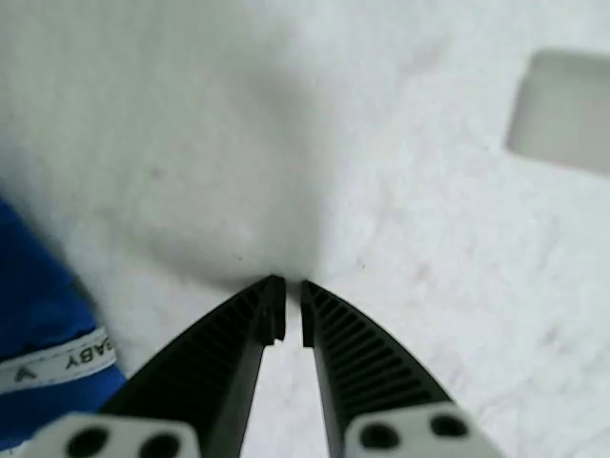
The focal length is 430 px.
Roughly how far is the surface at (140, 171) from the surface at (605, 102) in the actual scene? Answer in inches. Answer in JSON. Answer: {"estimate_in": 5.8}
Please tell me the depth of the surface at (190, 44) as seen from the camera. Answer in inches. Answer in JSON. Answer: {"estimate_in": 4.8}
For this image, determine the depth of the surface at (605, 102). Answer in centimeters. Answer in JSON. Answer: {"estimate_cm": 13.1}
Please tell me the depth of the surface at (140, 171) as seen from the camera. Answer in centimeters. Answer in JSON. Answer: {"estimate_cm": 14.1}
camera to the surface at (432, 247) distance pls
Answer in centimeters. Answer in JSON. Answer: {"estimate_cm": 15.6}
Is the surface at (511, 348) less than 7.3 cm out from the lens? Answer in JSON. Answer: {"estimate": false}
